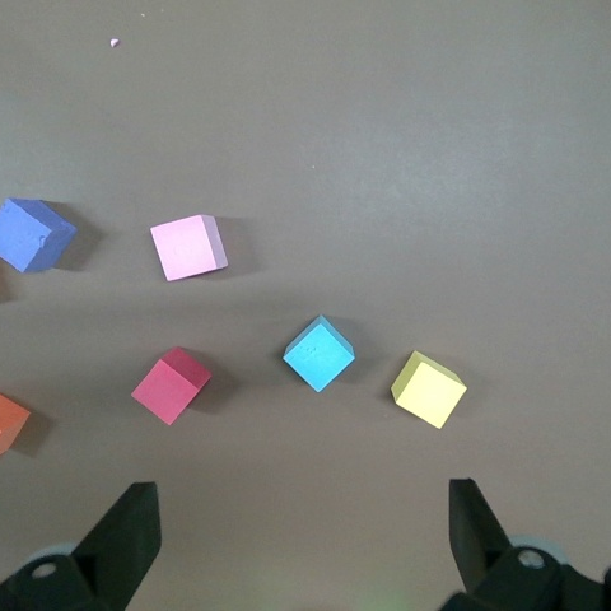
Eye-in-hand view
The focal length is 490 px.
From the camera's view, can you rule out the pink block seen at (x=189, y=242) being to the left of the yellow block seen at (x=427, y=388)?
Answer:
No.
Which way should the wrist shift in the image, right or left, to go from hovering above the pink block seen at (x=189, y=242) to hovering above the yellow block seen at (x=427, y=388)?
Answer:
Right.
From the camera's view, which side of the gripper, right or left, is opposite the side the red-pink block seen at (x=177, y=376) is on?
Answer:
Right.
